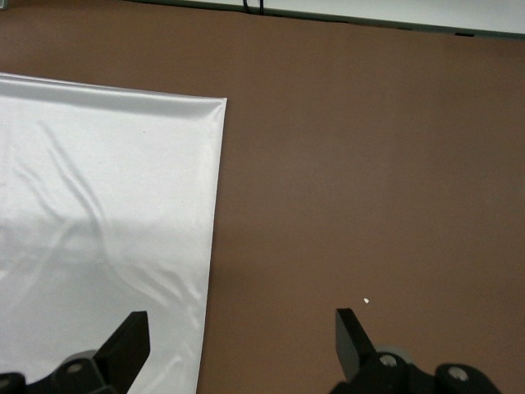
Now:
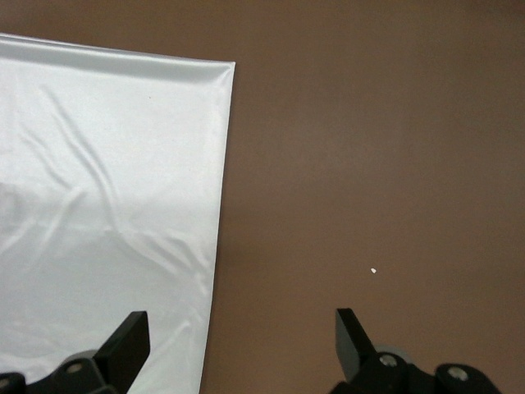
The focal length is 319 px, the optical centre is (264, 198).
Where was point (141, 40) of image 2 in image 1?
[136, 78]
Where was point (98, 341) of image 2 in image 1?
hidden
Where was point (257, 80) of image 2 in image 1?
[248, 114]
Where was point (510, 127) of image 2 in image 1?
[492, 158]
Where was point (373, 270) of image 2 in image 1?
[366, 300]
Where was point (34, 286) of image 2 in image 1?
[22, 321]
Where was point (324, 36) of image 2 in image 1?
[311, 74]
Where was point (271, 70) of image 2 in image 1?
[262, 105]
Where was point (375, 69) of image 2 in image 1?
[361, 104]
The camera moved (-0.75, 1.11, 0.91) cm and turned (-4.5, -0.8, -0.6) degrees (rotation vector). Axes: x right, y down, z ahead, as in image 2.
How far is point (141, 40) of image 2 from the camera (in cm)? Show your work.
In image 1: (136, 78)
Lens distortion: small
With the camera's turn undone = (136, 78) rotated by (4.5, 0.8, 0.6) degrees = (138, 48)
Parallax in y = 48 − 40 = 8 px, too small to triangulate
Estimated depth ≈ 56.7 cm
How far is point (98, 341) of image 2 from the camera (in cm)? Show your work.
In image 1: hidden, so can't triangulate
Estimated depth ≈ 61.4 cm
